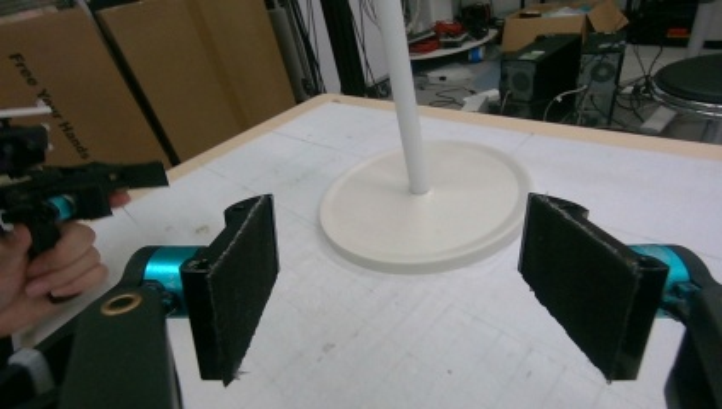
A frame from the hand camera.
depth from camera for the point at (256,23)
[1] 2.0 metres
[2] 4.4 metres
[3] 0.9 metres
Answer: [1] 2.0 metres
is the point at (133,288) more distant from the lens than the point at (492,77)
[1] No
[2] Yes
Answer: [1] No
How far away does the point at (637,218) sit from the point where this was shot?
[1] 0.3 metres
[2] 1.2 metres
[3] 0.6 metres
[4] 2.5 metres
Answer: [1] 0.3 metres
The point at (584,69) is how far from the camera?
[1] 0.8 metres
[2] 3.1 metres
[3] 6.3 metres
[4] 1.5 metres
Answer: [4] 1.5 metres
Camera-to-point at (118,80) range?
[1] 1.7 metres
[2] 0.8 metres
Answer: [1] 1.7 metres
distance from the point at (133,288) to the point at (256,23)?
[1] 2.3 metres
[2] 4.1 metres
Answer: [1] 2.3 metres
